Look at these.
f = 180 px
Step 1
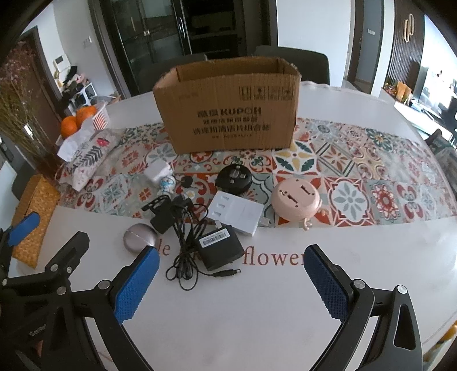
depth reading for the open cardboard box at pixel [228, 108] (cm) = 25.7
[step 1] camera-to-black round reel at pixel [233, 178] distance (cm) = 27.1
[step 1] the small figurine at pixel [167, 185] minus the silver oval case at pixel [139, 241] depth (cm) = 6.3
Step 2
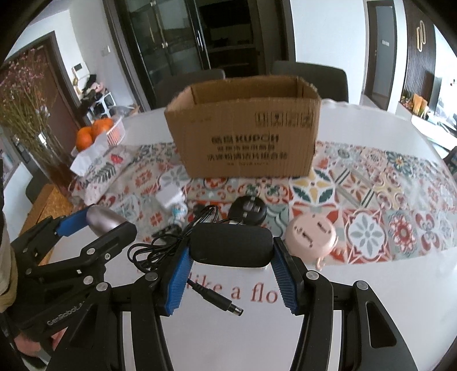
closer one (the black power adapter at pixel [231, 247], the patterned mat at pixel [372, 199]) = black power adapter
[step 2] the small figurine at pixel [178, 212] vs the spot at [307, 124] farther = small figurine at pixel [178, 212]
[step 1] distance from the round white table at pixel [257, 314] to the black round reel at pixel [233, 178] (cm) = 19.7
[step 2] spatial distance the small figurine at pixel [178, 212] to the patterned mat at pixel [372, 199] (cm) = 35.2
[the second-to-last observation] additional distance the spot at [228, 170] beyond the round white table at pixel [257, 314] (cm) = 10.7
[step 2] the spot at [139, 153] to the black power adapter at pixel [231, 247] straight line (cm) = 48.9
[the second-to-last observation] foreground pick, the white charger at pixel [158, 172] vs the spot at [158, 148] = white charger at pixel [158, 172]
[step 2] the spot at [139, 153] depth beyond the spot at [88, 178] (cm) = 13.3
